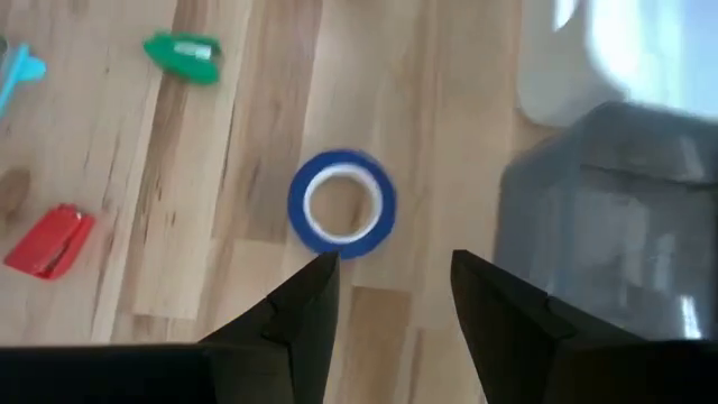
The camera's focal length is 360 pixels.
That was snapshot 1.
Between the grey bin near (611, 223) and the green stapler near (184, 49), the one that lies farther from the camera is the grey bin.
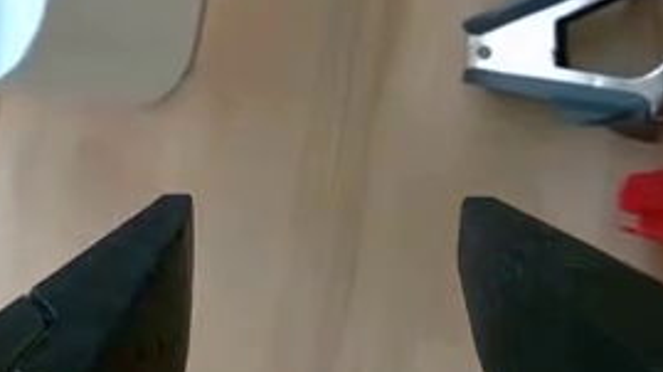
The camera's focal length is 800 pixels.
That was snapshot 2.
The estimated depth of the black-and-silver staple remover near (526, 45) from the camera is 21 centimeters.
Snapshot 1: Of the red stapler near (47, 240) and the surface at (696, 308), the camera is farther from the surface at (696, 308).
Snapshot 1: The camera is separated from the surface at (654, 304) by 25 centimeters.
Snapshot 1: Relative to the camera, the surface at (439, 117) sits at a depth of 24 centimeters.
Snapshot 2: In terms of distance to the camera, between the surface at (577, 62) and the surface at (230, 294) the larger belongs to the surface at (230, 294).
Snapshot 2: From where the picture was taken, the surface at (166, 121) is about 28 centimeters away.
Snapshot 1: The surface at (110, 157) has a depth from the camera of 21 centimeters.
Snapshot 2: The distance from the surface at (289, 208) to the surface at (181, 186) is 4 centimeters.
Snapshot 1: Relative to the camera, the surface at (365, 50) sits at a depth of 24 centimeters.
